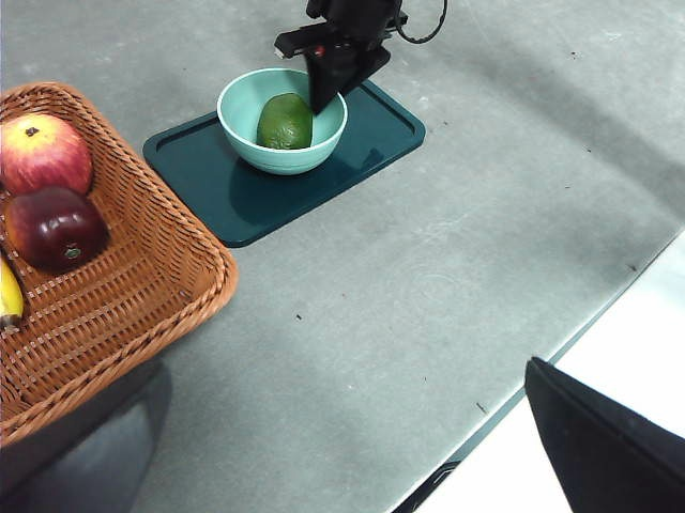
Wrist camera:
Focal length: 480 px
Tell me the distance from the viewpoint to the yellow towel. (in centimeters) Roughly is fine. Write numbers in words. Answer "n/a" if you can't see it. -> n/a
